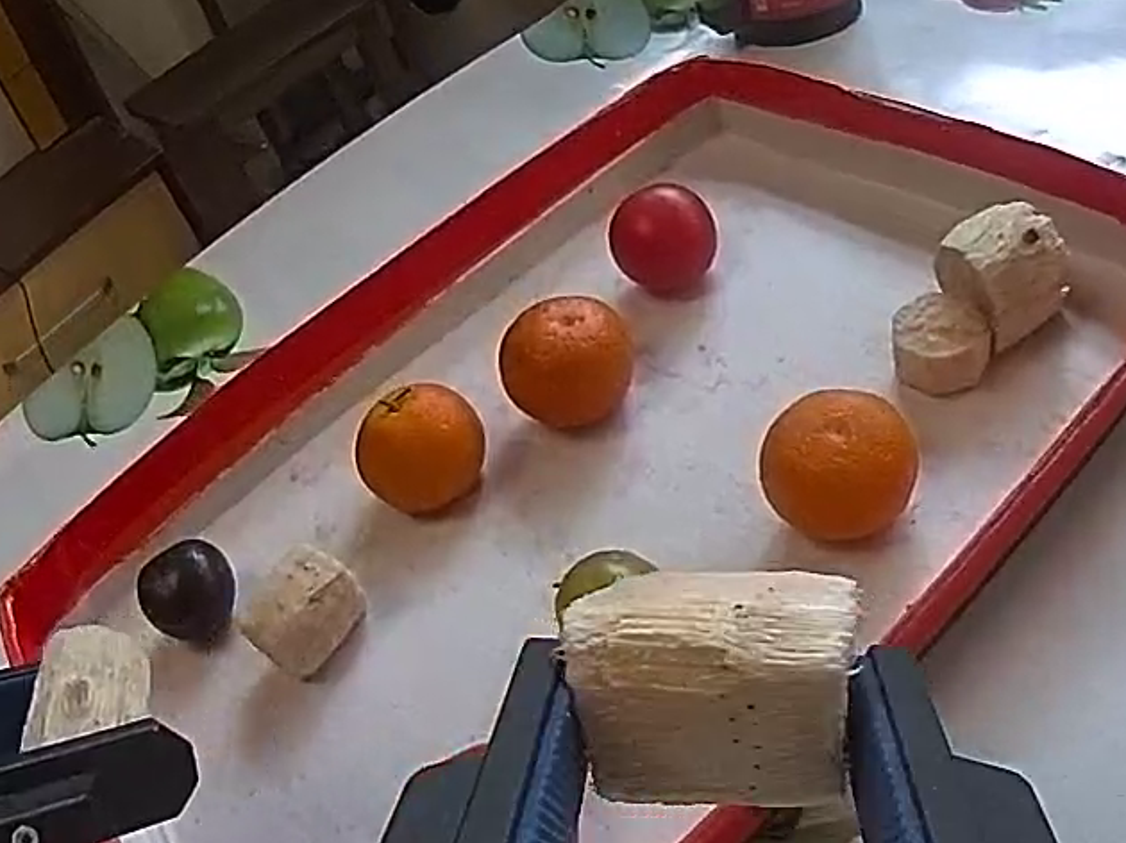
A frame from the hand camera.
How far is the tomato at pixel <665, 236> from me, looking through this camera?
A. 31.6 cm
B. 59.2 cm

A

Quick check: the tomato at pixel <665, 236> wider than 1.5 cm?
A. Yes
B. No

A

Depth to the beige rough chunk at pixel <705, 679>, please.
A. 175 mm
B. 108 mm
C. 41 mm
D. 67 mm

B

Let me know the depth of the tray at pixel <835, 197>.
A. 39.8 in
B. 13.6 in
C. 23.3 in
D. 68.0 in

B

